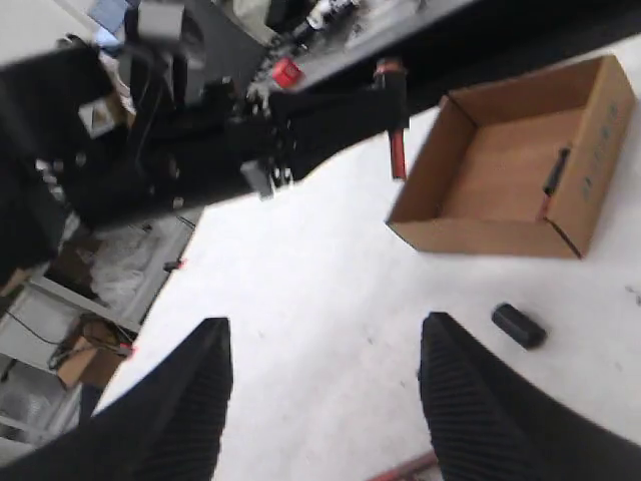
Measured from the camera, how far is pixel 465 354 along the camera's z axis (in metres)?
0.10

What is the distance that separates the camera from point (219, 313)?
0.62 meters

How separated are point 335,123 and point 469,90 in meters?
0.21

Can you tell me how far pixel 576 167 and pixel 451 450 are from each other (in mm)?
266

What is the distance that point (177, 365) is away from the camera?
0.10m

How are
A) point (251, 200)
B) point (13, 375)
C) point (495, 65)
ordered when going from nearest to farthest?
point (495, 65)
point (251, 200)
point (13, 375)

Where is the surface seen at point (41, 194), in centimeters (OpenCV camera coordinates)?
(-15.4, -1.3, 27.0)

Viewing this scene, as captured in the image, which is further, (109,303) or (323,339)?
(109,303)

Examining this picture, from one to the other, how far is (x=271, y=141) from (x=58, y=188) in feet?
0.39

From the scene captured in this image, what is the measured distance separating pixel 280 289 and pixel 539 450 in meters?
0.49

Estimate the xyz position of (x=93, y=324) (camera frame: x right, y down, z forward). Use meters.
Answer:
(-1.096, 0.499, 2.354)

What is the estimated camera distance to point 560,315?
311 millimetres

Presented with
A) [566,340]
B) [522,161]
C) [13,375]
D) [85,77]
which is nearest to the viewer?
[85,77]

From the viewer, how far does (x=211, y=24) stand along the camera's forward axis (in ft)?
5.29

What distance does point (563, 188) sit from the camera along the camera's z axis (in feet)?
1.02

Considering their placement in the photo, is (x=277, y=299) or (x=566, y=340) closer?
(x=566, y=340)

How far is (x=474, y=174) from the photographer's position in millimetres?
440

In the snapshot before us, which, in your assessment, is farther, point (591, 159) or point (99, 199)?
point (591, 159)

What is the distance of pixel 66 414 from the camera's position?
2.52 metres

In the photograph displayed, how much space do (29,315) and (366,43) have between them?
7.163ft

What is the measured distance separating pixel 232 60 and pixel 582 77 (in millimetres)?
1428

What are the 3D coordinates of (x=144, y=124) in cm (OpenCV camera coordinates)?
(-9.9, -5.2, 27.1)

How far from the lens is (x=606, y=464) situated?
6.7 centimetres
